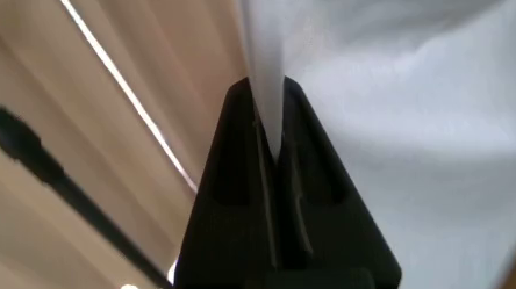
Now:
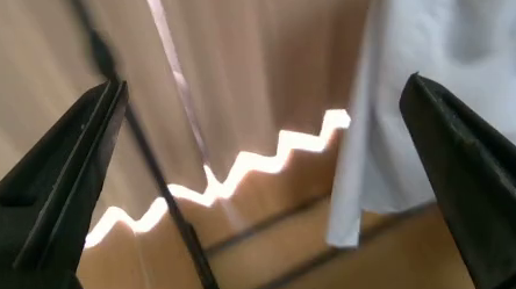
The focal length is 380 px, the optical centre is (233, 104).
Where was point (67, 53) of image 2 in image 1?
hidden
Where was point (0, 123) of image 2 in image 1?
out of view
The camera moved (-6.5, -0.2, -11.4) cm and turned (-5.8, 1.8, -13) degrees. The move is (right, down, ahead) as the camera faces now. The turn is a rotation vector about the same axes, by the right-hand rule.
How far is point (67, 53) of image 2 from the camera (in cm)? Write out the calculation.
In image 1: hidden, so can't triangulate
Depth ≈ 68.6 cm
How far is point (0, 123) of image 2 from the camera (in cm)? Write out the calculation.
In image 1: out of view, so can't triangulate
Depth ≈ 71.1 cm
